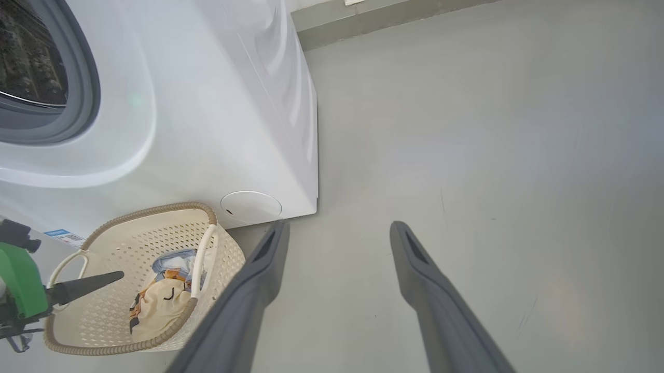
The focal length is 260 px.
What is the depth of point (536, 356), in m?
0.295
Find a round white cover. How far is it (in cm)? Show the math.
Pixel: (251, 205)
Edges: (221, 207), (281, 207)
Span in the image = 281 - 221 = 60 px
Real span ≈ 11.1 cm
Distance = focal length * real span / span in the image = 260 * 11.1 / 60 = 48.1 cm
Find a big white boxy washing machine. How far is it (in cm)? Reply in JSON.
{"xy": [207, 130], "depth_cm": 32.6}
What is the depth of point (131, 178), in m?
0.392
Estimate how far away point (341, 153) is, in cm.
59.6
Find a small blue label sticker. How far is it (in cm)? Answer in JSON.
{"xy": [63, 235], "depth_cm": 51.7}
